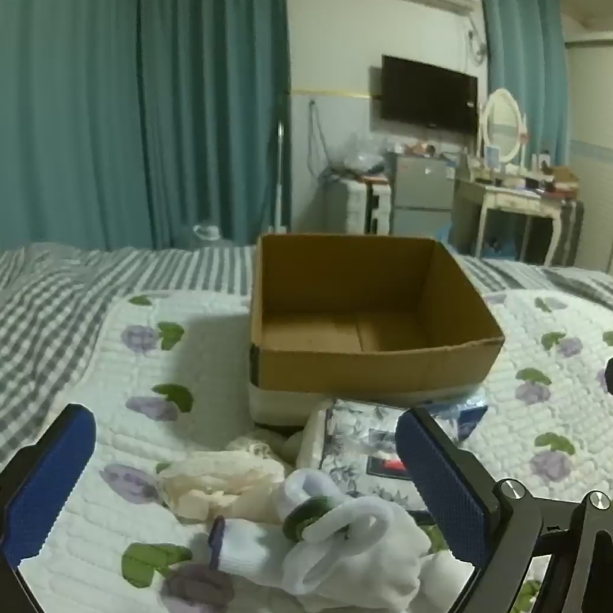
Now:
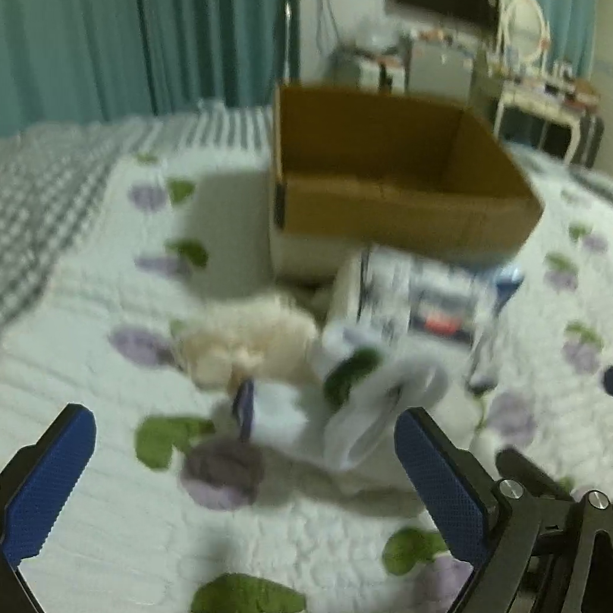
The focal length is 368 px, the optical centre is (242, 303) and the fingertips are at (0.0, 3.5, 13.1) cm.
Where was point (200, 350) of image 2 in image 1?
[181, 490]
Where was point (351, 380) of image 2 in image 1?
[306, 521]
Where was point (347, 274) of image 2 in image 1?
[313, 427]
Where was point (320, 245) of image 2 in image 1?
[292, 397]
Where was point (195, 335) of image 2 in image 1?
[176, 477]
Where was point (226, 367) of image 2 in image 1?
[204, 506]
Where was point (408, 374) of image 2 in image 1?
[352, 518]
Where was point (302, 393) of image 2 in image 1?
[267, 531]
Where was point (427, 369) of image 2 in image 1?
[368, 516]
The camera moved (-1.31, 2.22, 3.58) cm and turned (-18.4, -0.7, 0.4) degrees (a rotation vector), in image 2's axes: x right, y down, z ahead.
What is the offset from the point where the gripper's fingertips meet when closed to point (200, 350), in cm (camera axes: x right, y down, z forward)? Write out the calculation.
In image 1: (181, 490)
Lens distortion: too large to triangulate
Estimated depth ≈ 21.9 cm
Right of the camera = (x − centre x) × depth / focal length = (200 − 242) × 21.9 / 368 = -2.5 cm
Down from the camera = (y − centre y) × depth / focal length = (350 − 303) × 21.9 / 368 = 2.8 cm
Offset = (right, down, depth) − fingertips = (-2.5, 2.8, 21.9) − (0.0, 3.5, 13.1) = (-2.5, -0.7, 8.8) cm
Between the fingers? no
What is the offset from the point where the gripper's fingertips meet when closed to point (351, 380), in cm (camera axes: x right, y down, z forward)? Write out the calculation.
In image 1: (306, 521)
Lens distortion: noticeable, but triangulation still works here
With the camera's turn undone = (306, 521) rotated by (18.4, 0.7, -0.4) degrees = (304, 383)
Shift in x = 304 − 351 = -47 px
Pixels from centre = 304 − 242 = 62 px
Depth = (focal length × move right − pixels from centre × move ahead) / shift = (368 × (-1.31) − 62 × 3.58) / (-47) = (-482.08 − 221.96) / (-47) = -704.04 / (-47) = 15.0 cm
Right of the camera ≈ 4.7 cm
Down from the camera ≈ 3.3 cm
Offset = (right, down, depth) − fingertips = (4.7, 3.3, 15.0) − (0.0, 3.5, 13.1) = (4.7, -0.2, 1.9) cm
Between the fingers? no
